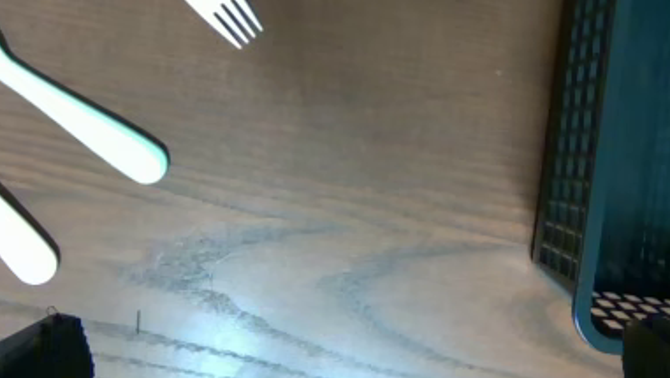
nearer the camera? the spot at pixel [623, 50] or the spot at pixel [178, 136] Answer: I'd say the spot at pixel [623, 50].
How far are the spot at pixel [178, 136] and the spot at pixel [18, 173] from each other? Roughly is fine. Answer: That's roughly 9 cm.
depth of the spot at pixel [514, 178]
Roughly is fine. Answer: 33 cm from the camera.
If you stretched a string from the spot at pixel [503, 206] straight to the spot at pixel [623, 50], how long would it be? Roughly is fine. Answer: About 11 cm, straight-line.
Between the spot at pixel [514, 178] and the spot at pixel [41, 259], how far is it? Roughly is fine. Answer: roughly 27 cm
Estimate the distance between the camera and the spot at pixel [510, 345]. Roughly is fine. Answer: Looks like 34 cm.
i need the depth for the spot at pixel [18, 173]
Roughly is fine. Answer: It's 31 cm away.
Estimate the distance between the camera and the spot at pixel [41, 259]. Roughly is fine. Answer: Looks like 31 cm.
